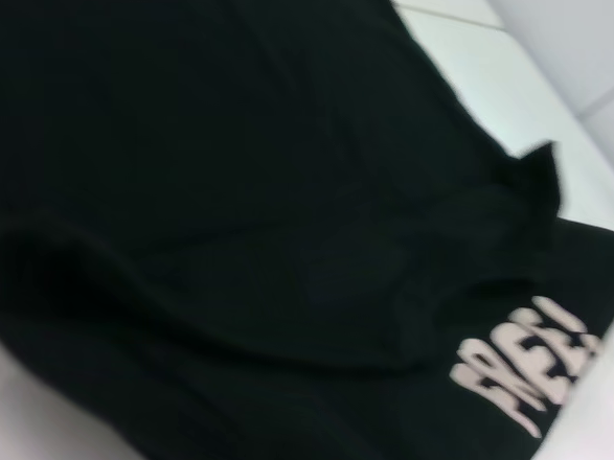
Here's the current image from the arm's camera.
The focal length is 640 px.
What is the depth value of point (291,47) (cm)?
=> The camera is 46.0 centimeters from point (291,47).
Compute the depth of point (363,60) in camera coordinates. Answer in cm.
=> The depth is 52.1 centimeters.
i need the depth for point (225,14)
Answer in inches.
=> Roughly 16.9 inches from the viewpoint.
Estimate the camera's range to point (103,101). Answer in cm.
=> Maybe 30.8 centimeters.
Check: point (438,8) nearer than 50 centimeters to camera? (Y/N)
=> N
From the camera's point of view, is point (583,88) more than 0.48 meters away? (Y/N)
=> Y
